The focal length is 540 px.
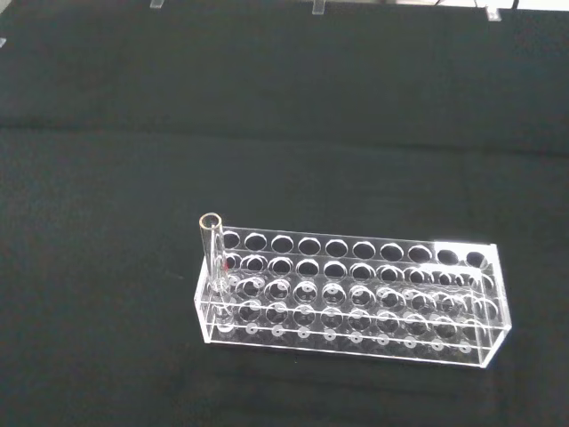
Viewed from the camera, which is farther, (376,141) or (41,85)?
(41,85)

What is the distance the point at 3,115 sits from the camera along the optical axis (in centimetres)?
70.8

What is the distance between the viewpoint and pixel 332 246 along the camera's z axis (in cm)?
48.0

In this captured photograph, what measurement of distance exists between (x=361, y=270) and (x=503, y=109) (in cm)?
36.7

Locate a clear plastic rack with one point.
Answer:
(356, 297)

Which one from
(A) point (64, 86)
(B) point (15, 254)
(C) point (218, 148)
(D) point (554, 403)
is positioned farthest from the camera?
(A) point (64, 86)

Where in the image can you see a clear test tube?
(214, 258)

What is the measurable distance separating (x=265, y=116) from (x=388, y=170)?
178 millimetres

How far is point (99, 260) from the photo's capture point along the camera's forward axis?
0.556m

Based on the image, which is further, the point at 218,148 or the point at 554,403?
the point at 218,148

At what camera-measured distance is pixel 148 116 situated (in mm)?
704

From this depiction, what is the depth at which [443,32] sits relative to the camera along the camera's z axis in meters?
0.826

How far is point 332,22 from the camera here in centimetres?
84.7

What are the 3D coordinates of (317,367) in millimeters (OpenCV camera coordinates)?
(27, 135, 479)

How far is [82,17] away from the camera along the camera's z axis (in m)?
0.863

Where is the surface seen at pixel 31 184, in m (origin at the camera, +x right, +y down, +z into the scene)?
(-0.292, -0.034, 0.627)

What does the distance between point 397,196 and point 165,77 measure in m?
0.369

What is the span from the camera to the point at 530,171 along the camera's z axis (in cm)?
63.5

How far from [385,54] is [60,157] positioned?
0.465m
